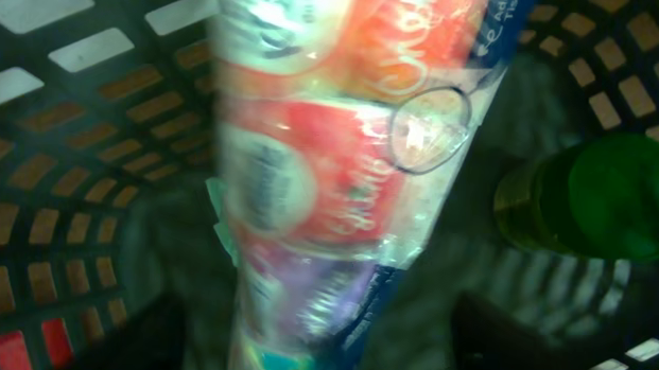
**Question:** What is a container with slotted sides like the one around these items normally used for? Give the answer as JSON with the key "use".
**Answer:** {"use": "holding, storing or carrying loose items"}

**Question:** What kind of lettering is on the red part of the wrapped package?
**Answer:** It has white, handwriting-style lettering on it.

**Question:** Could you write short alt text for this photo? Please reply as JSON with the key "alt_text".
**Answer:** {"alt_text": "A blurry view of a colourful plastic-wrapped package and a green object inside a dark basket with slotted sides"}

**Question:** What's the range from the camera to pixel (616, 51)?
**Answer:** 217mm

**Question:** Work out which of pixel (380, 338) and pixel (605, 142) is closer to the camera.
**Answer:** pixel (605, 142)

**Question:** Guess how far the basket located at (86, 112) is from the lens.
**Answer:** 153mm

**Question:** i need the depth for pixel (581, 223)
**Answer:** 171mm

